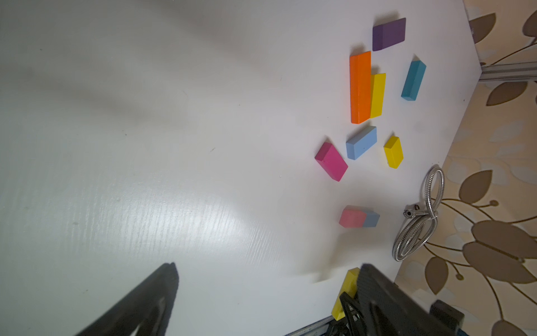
Question: The orange block located at (x=360, y=61) is how far from the camera?
Answer: 10.0 inches

Question: In a straight line, how far is the grey-blue block located at (x=372, y=218) from the fingertips?
Answer: 14.5 inches

Question: Please estimate the fingertips' distance from the purple block located at (x=388, y=33).
Answer: 13.2 inches

Question: L/R offset to the blue block located at (x=416, y=70) from the tips?
Answer: Right 10.4 inches

Question: how much to move the arm left or right and up or down so it lines up with the orange block located at (x=360, y=61)
Answer: Right 5.0 inches, up 3.7 inches

